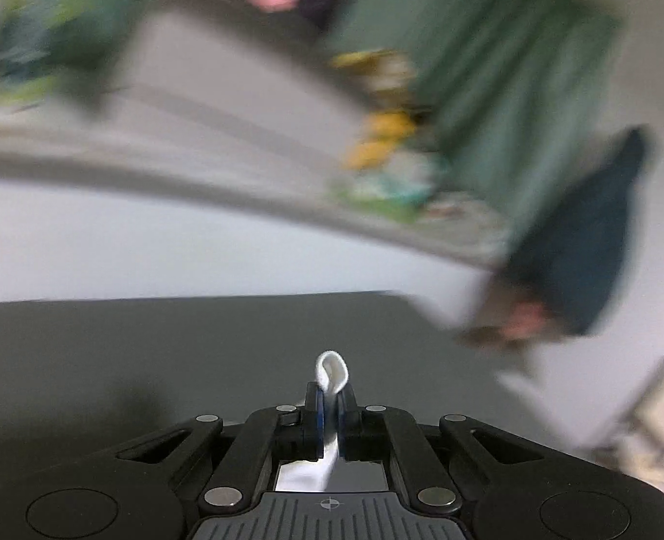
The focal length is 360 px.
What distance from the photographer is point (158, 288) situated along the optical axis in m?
0.292

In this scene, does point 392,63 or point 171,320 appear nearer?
point 171,320

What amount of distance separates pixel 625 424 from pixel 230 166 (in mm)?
1952

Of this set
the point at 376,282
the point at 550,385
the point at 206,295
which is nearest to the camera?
the point at 206,295

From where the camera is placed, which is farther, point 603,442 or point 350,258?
point 603,442

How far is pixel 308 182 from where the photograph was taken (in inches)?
12.29

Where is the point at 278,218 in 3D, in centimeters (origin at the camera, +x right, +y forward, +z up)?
(-4.9, 33.1, 4.8)

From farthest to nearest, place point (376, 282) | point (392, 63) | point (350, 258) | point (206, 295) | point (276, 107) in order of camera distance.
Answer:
point (392, 63), point (376, 282), point (350, 258), point (206, 295), point (276, 107)

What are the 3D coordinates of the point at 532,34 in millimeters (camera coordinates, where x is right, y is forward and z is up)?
(820, 1092, 1003)

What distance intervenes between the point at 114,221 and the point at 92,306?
7.9cm

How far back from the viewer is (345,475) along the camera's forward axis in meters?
0.239

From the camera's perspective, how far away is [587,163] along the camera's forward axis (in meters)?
1.260

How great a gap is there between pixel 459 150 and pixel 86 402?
1.410 meters

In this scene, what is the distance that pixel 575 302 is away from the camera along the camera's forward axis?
1.169 meters

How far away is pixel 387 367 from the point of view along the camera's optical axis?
43.1 cm

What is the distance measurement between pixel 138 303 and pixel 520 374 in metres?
1.706

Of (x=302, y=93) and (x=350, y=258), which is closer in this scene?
(x=302, y=93)

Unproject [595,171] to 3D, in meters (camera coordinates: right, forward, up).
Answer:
(1.069, 1.153, 0.432)

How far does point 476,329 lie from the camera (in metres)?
1.623

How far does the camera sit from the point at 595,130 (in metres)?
1.263

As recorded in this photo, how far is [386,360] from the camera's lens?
442 mm

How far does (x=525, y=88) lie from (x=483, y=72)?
0.179m

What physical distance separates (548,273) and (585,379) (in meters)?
0.673
